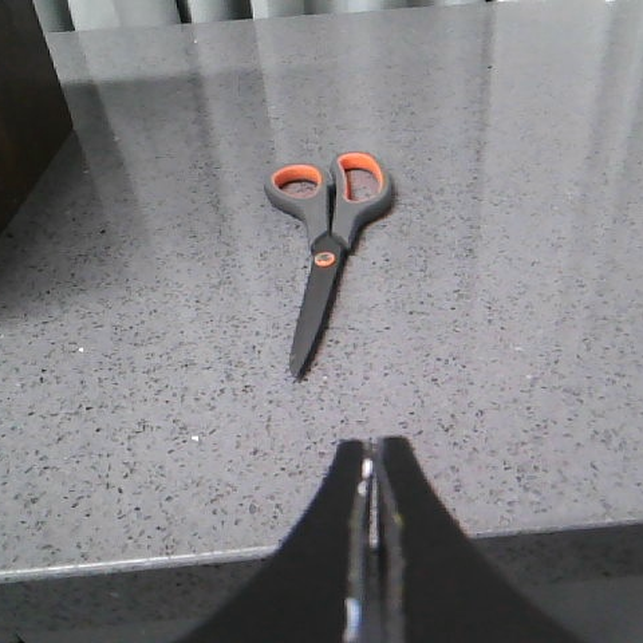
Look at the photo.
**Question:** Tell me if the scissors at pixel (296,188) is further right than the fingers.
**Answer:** no

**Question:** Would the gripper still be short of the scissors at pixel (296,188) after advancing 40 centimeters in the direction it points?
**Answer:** no

